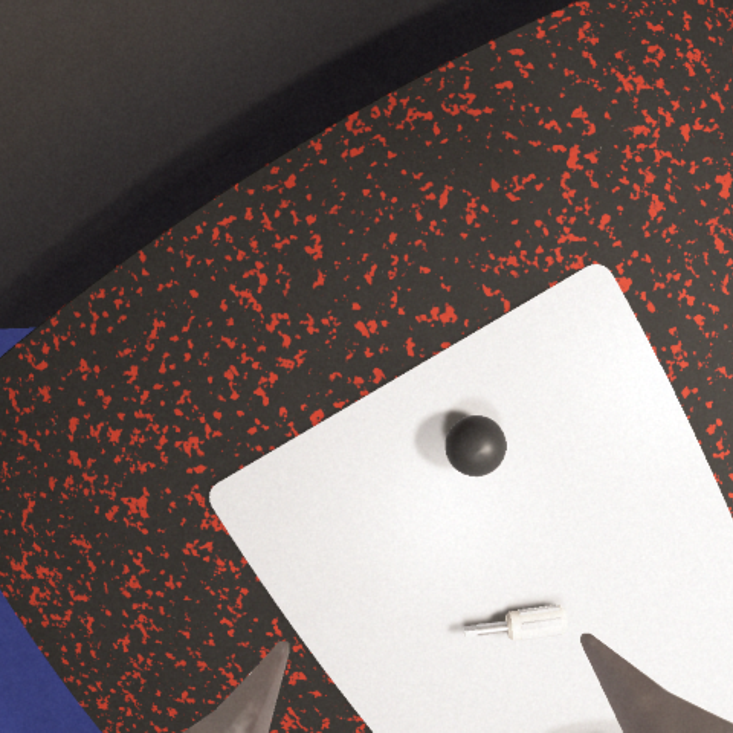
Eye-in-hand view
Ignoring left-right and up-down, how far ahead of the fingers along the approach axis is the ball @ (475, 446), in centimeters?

Approximately 24 centimeters.

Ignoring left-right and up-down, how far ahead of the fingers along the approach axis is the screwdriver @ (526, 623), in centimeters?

Approximately 26 centimeters.

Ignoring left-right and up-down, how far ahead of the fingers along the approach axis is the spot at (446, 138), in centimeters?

Approximately 29 centimeters.

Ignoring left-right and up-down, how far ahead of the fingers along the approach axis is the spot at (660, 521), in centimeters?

Approximately 28 centimeters.

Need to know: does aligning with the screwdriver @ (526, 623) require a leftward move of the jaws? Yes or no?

No.

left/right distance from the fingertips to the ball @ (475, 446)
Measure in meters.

Right by 0.04 meters.

